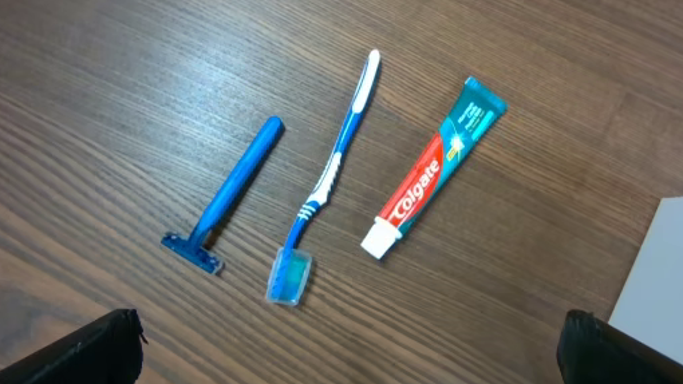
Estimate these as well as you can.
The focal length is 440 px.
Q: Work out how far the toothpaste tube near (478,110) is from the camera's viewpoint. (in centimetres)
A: ~30.6 centimetres
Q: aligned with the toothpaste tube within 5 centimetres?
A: no
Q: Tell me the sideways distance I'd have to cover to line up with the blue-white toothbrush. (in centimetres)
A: 4.0 centimetres left
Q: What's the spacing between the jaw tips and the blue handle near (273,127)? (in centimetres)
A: ~21.9 centimetres
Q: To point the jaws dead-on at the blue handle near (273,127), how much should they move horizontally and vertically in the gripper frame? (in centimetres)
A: 5.4 centimetres left and 2.8 centimetres down
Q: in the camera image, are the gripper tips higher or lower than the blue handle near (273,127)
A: lower
